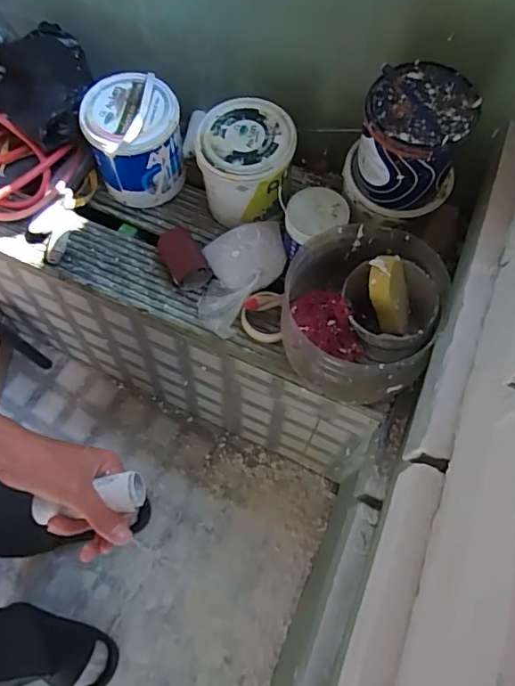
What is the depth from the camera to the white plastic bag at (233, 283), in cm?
97.9
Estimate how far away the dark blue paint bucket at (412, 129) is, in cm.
81.9
